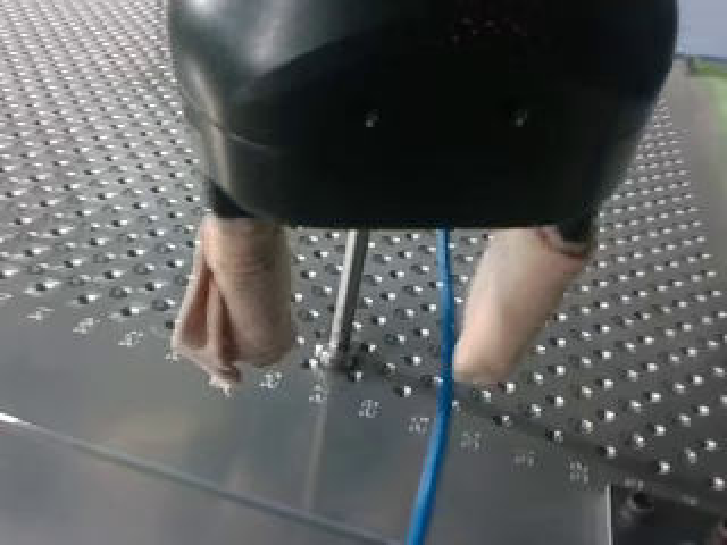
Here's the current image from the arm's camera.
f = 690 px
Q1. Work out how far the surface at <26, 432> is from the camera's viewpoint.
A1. Approximately 22.8 cm.

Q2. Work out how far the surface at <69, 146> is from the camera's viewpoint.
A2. Approximately 40.4 cm.

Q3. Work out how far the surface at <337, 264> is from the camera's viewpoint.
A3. Approximately 34.2 cm.

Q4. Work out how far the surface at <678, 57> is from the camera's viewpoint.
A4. Approximately 77.8 cm.

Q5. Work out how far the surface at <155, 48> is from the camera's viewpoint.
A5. Approximately 56.7 cm.

